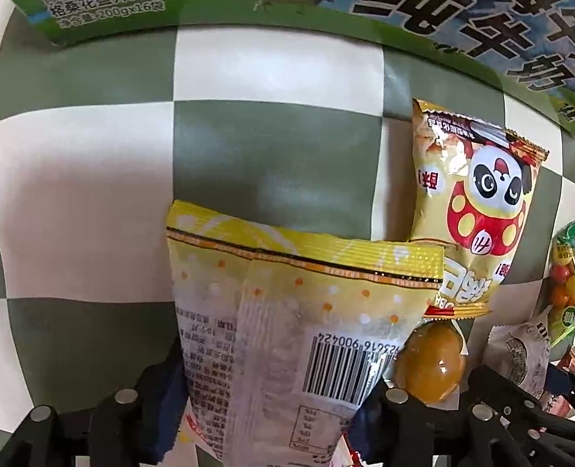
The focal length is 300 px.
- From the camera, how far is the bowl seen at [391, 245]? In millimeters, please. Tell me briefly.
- I don't see a bowl.
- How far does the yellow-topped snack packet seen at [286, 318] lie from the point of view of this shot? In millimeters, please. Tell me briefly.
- 81 mm, roughly.
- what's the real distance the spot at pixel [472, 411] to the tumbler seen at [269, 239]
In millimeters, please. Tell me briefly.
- This image doesn't seem to have a tumbler in it.
